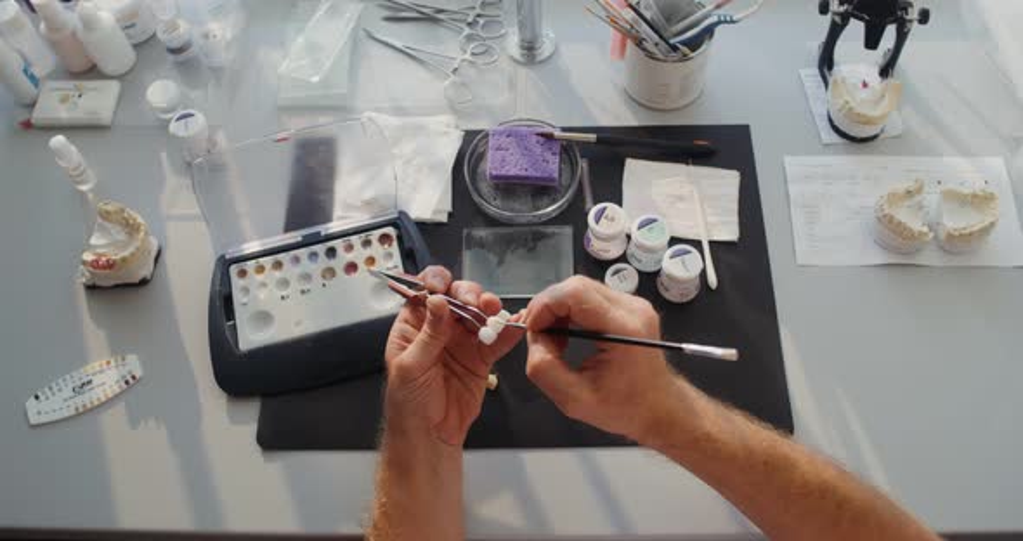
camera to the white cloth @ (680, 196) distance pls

84.3 cm.

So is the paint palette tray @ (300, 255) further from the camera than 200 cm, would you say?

Nope.

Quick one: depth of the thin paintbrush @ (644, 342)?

64.0 cm.

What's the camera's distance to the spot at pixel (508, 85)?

92.5 cm.

